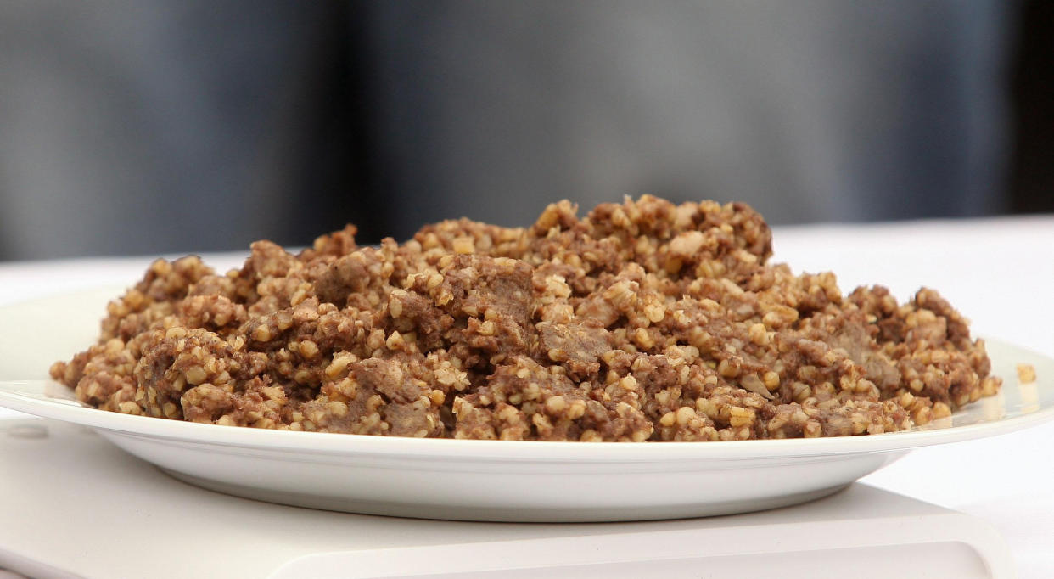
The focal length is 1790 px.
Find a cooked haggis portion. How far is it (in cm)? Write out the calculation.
Position in the image: (531, 336)
Edge pixels: (59, 366), (981, 344)
Size in pixels = sqrt((981 - 59)^2 + (366 - 344)^2) = 922 px
True size ≈ 20.0 cm
Depth = focal length * true size / size in pixels = 1790 * 20.0 / 922 = 38.8 cm
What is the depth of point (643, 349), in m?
0.385
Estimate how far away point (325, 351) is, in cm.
37.9
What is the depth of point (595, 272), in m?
0.423
